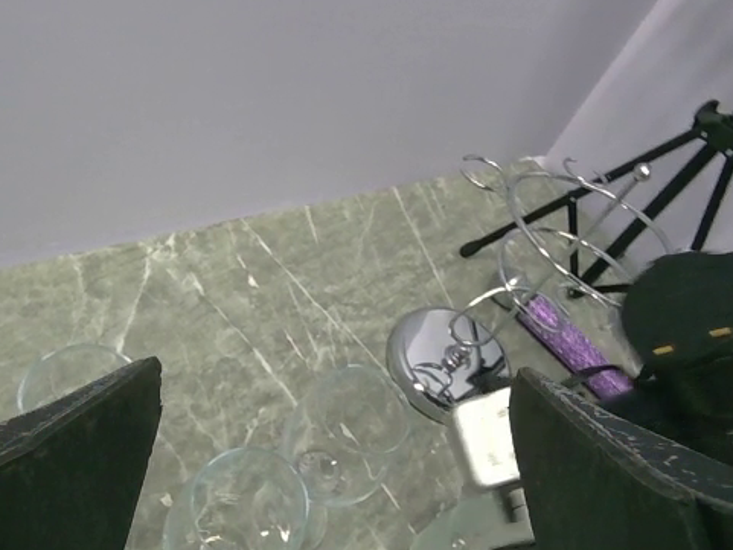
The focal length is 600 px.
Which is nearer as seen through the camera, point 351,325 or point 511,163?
point 351,325

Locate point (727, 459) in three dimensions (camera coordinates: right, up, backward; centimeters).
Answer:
(16.9, -8.7, -27.5)

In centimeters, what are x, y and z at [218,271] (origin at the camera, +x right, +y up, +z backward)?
(-15.9, 0.3, -64.2)

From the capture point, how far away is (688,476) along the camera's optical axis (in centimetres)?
7.9

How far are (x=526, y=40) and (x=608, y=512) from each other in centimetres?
79.1

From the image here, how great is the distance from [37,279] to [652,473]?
0.595m

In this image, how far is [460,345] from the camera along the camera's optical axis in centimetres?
66.4

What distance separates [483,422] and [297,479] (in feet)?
0.970

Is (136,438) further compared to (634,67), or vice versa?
(634,67)

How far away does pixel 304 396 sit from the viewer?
580 millimetres

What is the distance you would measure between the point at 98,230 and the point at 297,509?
0.338 metres

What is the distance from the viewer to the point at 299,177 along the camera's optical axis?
72.2cm

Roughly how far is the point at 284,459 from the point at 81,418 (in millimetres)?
436

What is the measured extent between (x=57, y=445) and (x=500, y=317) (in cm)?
69.4

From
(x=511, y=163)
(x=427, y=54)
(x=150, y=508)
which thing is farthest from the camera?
(x=511, y=163)

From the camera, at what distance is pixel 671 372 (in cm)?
25.2

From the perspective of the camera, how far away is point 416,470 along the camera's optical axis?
1.874ft

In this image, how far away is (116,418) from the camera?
12.1 centimetres

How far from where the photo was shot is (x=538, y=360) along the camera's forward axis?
728 mm

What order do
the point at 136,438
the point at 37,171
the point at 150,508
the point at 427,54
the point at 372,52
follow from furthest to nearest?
1. the point at 427,54
2. the point at 372,52
3. the point at 37,171
4. the point at 150,508
5. the point at 136,438

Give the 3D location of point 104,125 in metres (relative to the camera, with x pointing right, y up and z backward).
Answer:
(-0.227, 0.129, -0.517)

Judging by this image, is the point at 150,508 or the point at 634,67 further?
the point at 634,67

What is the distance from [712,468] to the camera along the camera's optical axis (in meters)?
0.084
